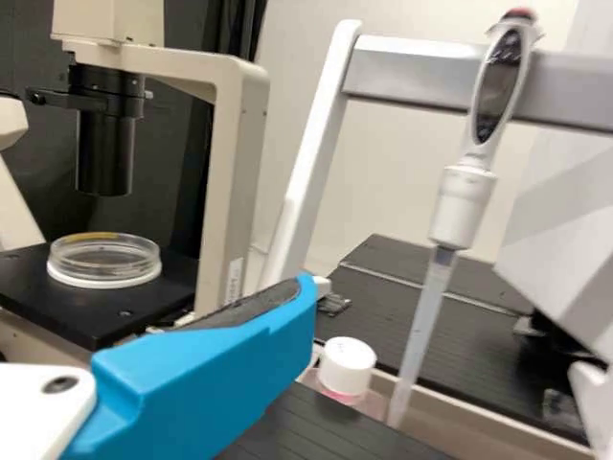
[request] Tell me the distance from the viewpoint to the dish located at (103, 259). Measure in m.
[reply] 0.411
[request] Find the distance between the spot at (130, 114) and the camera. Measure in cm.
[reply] 38.6
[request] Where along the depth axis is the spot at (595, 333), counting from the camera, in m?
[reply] 0.339
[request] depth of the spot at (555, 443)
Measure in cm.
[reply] 31.1
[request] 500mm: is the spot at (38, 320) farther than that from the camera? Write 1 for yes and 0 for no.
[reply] 0
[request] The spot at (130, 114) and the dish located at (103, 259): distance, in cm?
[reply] 13.8
